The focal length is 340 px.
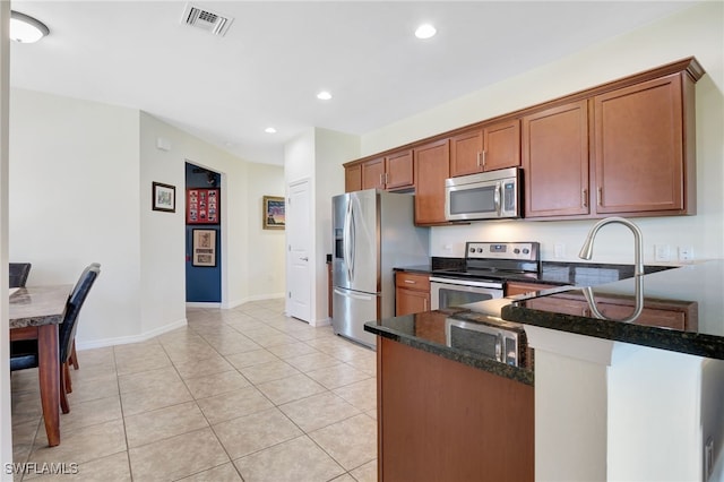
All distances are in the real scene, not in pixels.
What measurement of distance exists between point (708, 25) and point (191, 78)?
13.1 feet

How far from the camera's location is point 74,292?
2305 mm

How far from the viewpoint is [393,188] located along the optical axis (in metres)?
4.20

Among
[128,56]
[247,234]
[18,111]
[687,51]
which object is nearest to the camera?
[687,51]

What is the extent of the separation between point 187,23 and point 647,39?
3.28m

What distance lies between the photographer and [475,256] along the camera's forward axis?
3498mm

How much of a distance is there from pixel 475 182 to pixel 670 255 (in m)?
1.51

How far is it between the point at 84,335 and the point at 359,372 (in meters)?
3.05

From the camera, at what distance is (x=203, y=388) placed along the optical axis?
2.74 meters

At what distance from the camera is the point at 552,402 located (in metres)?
0.61

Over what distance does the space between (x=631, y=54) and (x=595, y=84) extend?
268 millimetres

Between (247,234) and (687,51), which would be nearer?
(687,51)

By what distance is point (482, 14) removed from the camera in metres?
2.34

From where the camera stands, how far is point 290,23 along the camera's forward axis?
244cm

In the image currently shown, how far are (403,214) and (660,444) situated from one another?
10.8 feet

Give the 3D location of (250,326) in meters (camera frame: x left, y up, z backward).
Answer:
(1.53, -1.17, -4.72)

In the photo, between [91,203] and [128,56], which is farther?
[91,203]

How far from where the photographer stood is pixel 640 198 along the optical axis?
2279mm

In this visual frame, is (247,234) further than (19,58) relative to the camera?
Yes

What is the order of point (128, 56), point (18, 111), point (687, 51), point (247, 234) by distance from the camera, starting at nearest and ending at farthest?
point (687, 51)
point (128, 56)
point (18, 111)
point (247, 234)

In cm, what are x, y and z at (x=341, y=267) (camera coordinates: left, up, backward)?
(26, -33, -422)

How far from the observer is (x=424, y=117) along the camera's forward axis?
4168 mm

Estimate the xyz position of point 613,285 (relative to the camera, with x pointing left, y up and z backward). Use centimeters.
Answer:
(-62, -11, -85)
